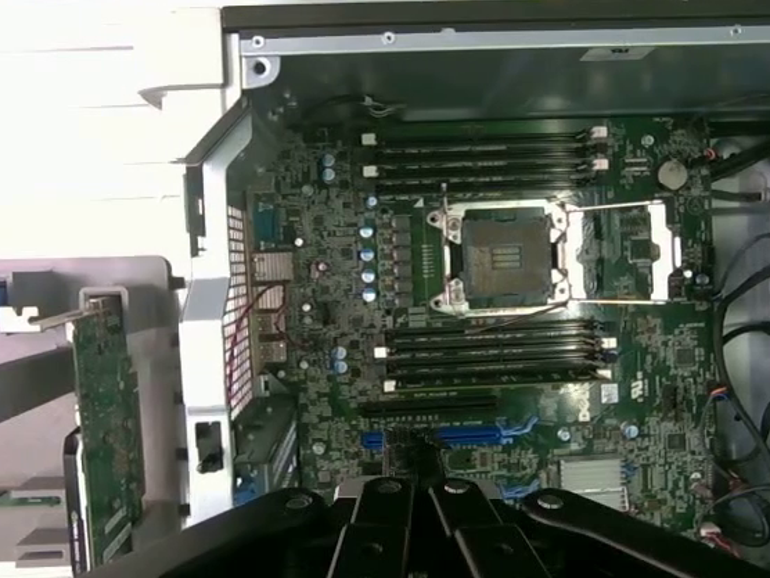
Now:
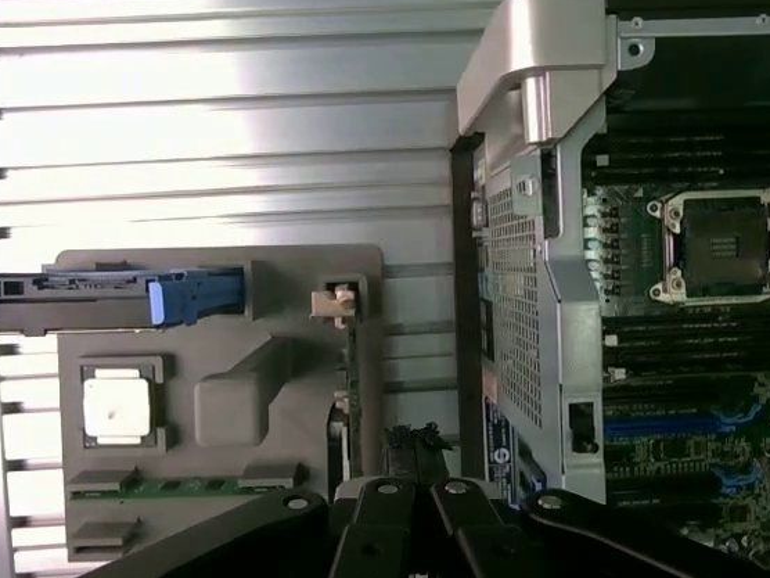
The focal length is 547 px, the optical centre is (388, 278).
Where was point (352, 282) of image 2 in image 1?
[114, 294]
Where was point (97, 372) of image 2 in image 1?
out of view
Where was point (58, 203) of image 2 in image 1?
out of view
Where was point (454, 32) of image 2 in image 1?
hidden
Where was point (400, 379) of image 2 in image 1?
hidden
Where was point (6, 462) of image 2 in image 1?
out of view
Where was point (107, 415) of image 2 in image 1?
out of view
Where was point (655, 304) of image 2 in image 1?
[437, 315]
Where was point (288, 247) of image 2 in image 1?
[73, 258]
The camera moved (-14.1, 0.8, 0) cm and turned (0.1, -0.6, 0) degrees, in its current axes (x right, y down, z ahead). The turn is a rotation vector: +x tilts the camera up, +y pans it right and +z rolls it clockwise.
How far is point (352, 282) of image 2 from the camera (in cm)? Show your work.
Match in image 1: (114, 294)
Lens distortion: small
Corrected for the turn = (114, 294) rotated by (-0.1, 0.6, 0) degrees = (121, 295)
Shift in x = 121 - 352 = -231 px
Pixels from centre = 121 - 388 = -267 px
Depth = (focal length · move right - pixels from centre · move ahead) / shift = (547 · (-14.1) - (-267) · 0) / (-231) = (-7712.7 - 0) / (-231) = -7712.7 / (-231) = 33.4 cm
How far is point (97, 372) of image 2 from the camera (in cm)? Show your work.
Match in image 1: out of view, so can't triangulate
Depth by eye ≈ 34.8 cm
